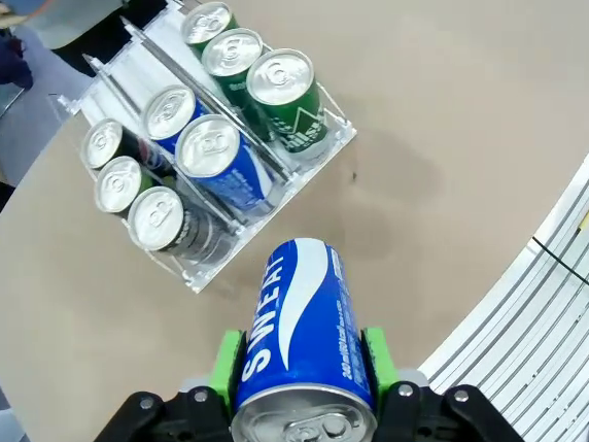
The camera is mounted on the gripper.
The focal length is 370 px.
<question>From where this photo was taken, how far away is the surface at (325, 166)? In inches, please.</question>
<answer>I'd estimate 15.7 in.</answer>
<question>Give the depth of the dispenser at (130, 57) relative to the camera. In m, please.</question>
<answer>Depth: 0.491 m.</answer>
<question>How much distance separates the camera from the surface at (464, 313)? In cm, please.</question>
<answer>Maybe 34.0 cm.</answer>
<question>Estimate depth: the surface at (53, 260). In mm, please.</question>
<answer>453 mm.</answer>
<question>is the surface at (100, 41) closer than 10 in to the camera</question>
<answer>No</answer>
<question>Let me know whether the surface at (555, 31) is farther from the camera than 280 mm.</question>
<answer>Yes</answer>
